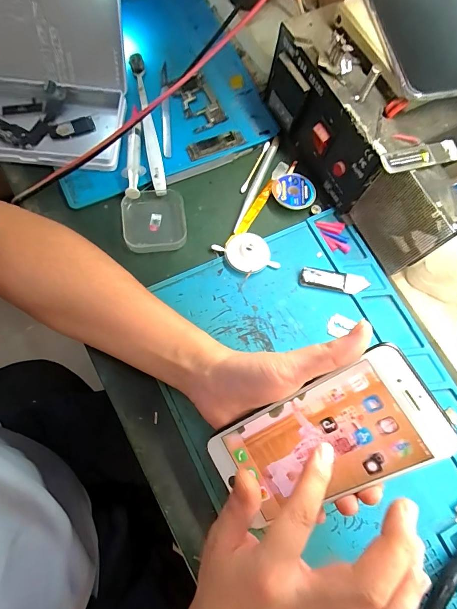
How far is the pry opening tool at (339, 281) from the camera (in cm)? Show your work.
Edges: (299, 273), (369, 287)
True size across the line of sight ~ 7.0 cm
Size in the image = sqrt((369 - 299)**2 + (287 - 273)**2) = 71 px
Focal length ~ 330 px
Depth = focal length * true size / size in the image = 330 * 7.0 / 71 = 32.5 cm
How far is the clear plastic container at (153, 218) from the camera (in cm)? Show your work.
Edges: (121, 222), (186, 222)
True size across the line of sight ~ 6.6 cm
Size in the image = 186 - 121 = 65 px
Depth = focal length * true size / size in the image = 330 * 6.6 / 65 = 33.5 cm
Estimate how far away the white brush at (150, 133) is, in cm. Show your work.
Edges: (133, 54), (161, 195)
True size across the line of sight ~ 15.7 cm
Size in the image = sqrt((161 - 133)**2 + (195 - 54)**2) = 144 px
Depth = focal length * true size / size in the image = 330 * 15.7 / 144 = 36.0 cm
